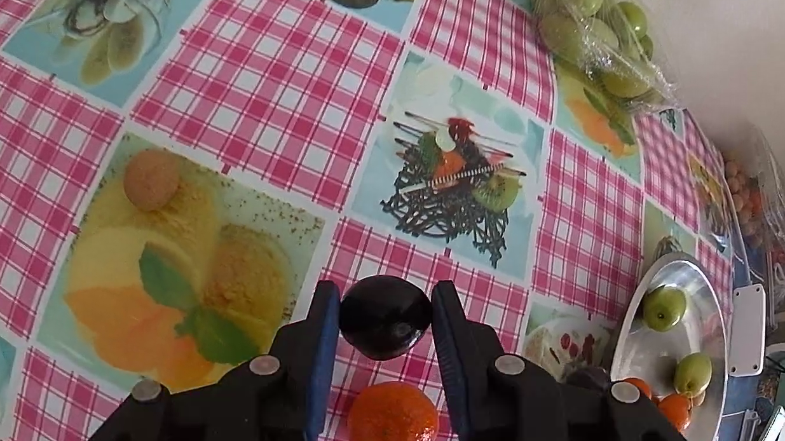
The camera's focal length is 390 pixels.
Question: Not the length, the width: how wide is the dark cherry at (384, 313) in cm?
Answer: 2.7

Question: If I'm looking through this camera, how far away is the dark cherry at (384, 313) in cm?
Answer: 11.4

